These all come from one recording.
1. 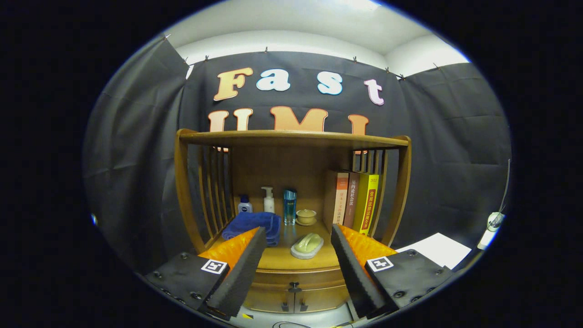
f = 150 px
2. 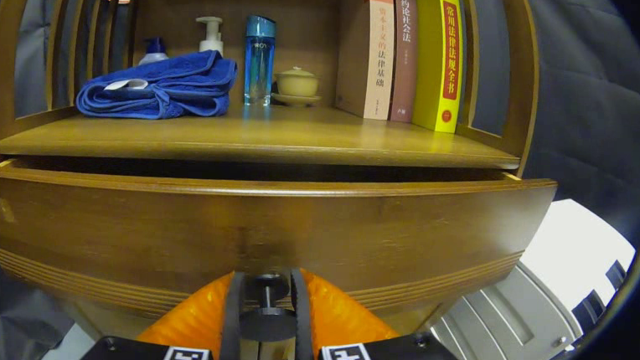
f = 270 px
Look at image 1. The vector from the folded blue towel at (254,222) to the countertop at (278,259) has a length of 16.9 centimetres.
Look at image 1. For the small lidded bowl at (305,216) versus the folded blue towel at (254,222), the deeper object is the small lidded bowl.
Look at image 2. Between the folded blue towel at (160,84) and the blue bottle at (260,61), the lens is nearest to the folded blue towel.
